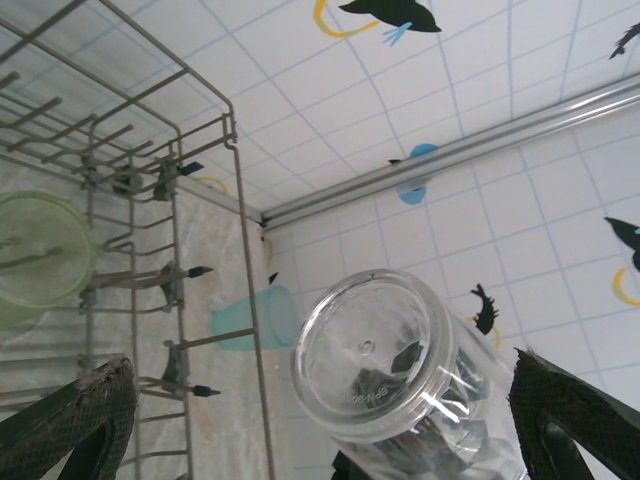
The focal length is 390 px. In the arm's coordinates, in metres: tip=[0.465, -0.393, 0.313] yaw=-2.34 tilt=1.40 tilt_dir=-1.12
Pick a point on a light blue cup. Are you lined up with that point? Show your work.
Light blue cup: at (278, 317)
Where the gripper would land if lowered straight down: left of the picture
Gap right in the picture ≈ 0.274 m
Gap up in the picture ≈ 0.203 m
Picture right, in the arm's axes = (cos(yaw), sin(yaw)) = (cos(-2.34), sin(-2.34)) = (-0.696, -0.718)
Picture up, in the arm's axes = (-sin(yaw), cos(yaw)) = (0.718, -0.696)
Move = gap right * picture right + gap up * picture up = 0.274 * (-0.696, -0.718) + 0.203 * (0.718, -0.696) = (-0.045, -0.338) m
Goal = tip + move = (0.465, -0.393) + (-0.045, -0.338) = (0.420, -0.731) m
Length of the move = sqrt((-0.045)^2 + (-0.338)^2) = 0.341 m
Lined up (within 0.02 m)? 0.341 >= 0.02, so no
